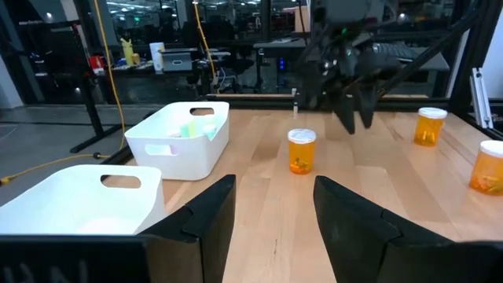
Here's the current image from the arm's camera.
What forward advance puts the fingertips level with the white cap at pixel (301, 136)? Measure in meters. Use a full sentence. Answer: The fingertips would draw level with the white cap at pixel (301, 136) after a forward move of 0.303 meters.
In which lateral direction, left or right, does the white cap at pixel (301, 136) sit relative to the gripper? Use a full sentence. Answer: Relative to the gripper, the white cap at pixel (301, 136) is on the right.
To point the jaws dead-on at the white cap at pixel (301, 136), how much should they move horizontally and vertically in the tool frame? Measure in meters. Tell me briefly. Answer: Shift 0.067 meters right and 0.076 meters down.
